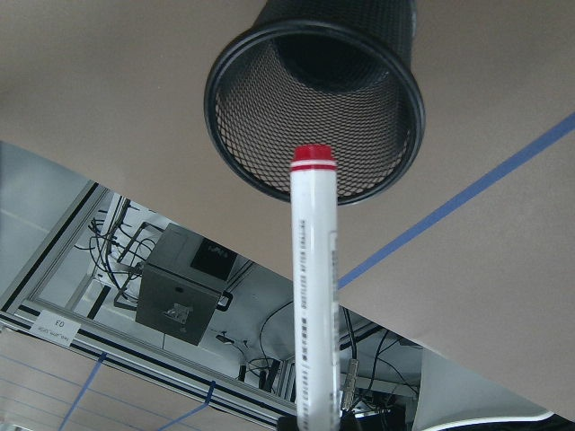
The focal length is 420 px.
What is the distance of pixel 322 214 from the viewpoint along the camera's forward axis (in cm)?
11.7

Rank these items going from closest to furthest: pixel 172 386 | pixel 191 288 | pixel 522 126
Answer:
1. pixel 522 126
2. pixel 172 386
3. pixel 191 288

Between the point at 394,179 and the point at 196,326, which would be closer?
the point at 394,179

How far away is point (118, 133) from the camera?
0.34 m

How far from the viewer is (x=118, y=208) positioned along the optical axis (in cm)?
162.7

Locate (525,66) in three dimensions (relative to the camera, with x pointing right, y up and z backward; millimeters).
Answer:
(134, 85, -235)

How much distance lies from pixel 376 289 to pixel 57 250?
2.581 feet

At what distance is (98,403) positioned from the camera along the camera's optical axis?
111.9 cm

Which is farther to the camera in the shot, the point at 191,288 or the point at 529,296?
the point at 191,288

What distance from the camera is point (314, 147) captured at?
0.12 meters

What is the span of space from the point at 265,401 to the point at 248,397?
4.3 centimetres

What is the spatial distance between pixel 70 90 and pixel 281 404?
2.842 ft

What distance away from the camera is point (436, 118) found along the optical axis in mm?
271

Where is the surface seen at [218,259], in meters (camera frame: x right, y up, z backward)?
(-0.265, -0.165, -1.610)

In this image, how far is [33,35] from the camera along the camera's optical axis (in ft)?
0.95

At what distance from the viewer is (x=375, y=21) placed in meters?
0.16

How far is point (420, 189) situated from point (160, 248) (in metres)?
1.35

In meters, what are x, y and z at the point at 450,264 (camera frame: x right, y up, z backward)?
(0.145, -0.042, -0.371)

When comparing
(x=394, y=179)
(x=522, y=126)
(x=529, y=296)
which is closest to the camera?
(x=394, y=179)

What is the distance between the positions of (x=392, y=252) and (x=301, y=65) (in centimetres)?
19.1

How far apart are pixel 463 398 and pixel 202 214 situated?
0.77 meters

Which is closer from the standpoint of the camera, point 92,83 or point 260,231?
point 92,83

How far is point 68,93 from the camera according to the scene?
0.32 m
